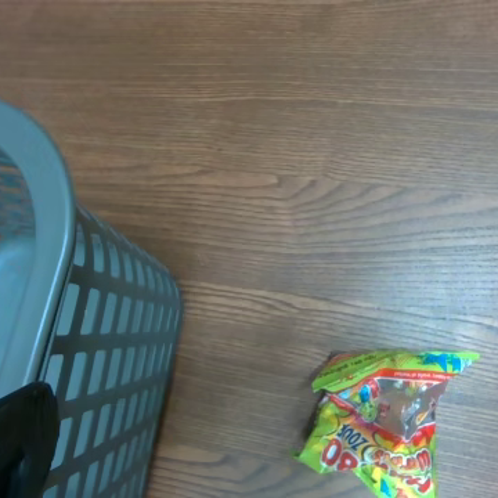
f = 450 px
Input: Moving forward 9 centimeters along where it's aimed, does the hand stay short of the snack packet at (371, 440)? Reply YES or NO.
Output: YES.
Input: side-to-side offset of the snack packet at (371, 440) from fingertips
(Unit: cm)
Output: 7 to the right
